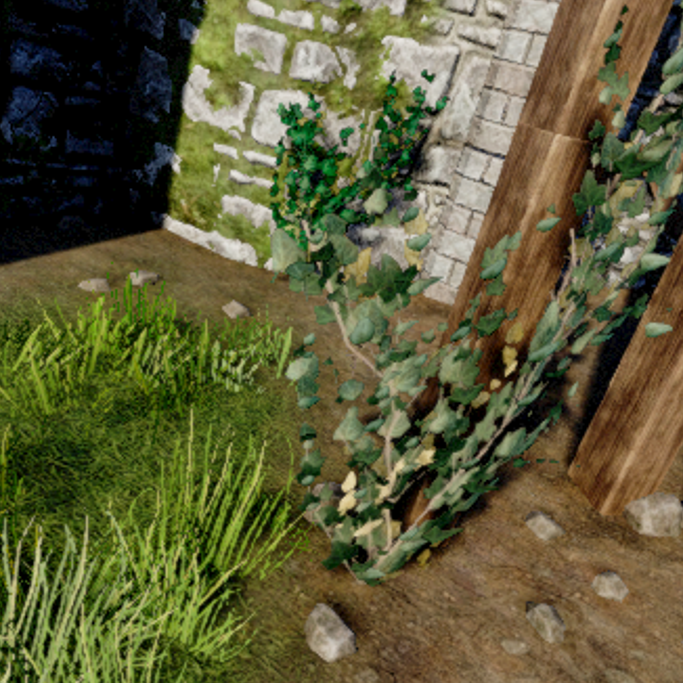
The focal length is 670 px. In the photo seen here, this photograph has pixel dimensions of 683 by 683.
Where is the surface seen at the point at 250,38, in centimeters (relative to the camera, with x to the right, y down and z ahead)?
(-82, -268, 580)

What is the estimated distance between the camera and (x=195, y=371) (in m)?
4.34

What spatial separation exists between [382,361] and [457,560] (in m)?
1.54

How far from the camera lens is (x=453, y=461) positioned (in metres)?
2.83

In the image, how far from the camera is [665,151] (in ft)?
8.21

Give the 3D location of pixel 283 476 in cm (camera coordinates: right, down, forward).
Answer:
(-32, 73, 365)

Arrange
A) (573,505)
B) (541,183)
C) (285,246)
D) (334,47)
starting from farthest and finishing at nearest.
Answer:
(334,47) → (573,505) → (541,183) → (285,246)

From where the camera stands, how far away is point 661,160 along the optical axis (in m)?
2.37

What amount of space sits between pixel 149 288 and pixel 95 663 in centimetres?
363

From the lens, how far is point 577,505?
4.05 m

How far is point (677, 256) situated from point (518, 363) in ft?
4.33

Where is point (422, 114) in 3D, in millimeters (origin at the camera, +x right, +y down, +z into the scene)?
(679, -1976, 5821)

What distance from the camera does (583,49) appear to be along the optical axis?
2497 mm

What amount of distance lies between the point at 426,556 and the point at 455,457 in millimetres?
660

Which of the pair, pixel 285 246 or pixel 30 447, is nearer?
pixel 285 246

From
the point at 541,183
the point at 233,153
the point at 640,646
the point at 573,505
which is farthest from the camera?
the point at 233,153

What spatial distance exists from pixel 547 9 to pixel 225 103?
2834 mm

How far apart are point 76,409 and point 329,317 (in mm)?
2080

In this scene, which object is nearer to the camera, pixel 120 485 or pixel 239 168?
pixel 120 485

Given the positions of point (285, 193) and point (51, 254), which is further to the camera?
point (285, 193)

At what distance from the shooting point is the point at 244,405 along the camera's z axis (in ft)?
13.7

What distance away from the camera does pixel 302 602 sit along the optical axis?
9.54ft

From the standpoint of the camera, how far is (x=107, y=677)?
86.8 inches
